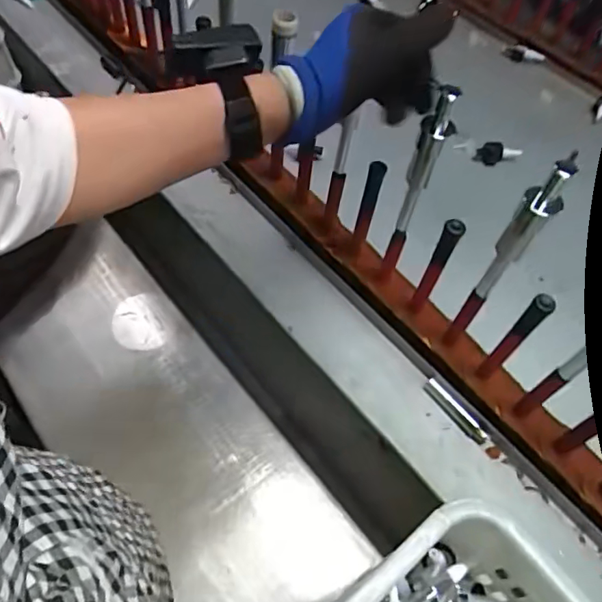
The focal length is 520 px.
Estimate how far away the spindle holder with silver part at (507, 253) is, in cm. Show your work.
Edges: (578, 167), (442, 339)
Actual size: about 20.2 cm
Apparent size = sqrt((578 - 442)^2 + (339 - 167)^2) = 219 px
Distance = focal length * actual size / apparent size = 520 * 20.2 / 219 = 48.0 cm
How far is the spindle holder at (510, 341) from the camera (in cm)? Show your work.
Edges: (551, 296), (476, 375)
Actual size: about 10.6 cm
Apparent size = sqrt((551 - 476)^2 + (375 - 296)^2) = 109 px
Distance = focal length * actual size / apparent size = 520 * 10.6 / 109 = 50.6 cm
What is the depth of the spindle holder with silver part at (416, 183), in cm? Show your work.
Edges: (445, 83), (388, 278)
Actual size: about 20.1 cm
Apparent size = sqrt((445 - 388)^2 + (278 - 83)^2) = 203 px
Distance = focal length * actual size / apparent size = 520 * 20.1 / 203 = 51.5 cm
